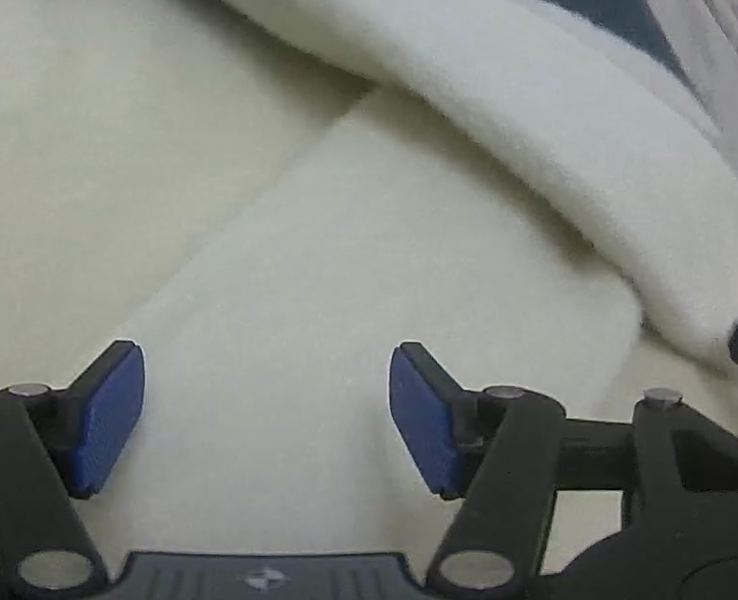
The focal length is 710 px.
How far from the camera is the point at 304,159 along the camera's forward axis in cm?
24.7

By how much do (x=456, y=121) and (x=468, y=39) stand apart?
0.127 ft

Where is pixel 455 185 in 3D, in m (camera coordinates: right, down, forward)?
(0.032, -0.041, 0.260)

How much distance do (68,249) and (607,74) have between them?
0.793ft

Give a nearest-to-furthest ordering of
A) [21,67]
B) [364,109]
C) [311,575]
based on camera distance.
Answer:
[311,575] < [21,67] < [364,109]

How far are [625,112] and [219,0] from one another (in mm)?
180

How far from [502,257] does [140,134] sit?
13.2 centimetres

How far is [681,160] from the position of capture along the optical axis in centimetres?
29.6

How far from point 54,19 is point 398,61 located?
0.404 feet

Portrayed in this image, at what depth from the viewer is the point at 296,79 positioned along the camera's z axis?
10.69 inches

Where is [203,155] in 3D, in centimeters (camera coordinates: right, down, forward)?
(-5.5, -4.8, 23.3)

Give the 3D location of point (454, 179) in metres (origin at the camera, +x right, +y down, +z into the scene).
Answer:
(0.032, -0.043, 0.261)

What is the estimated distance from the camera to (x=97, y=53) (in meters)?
0.22

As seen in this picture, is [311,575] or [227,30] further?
[227,30]

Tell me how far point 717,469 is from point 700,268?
21.5 centimetres

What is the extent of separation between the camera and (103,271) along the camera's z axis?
0.637ft

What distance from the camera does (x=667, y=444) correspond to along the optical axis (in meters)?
0.09

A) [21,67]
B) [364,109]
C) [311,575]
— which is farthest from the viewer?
[364,109]

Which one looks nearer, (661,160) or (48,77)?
(48,77)

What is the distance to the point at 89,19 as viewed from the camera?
22.8 centimetres

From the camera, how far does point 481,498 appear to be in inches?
3.20

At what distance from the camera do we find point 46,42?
212mm
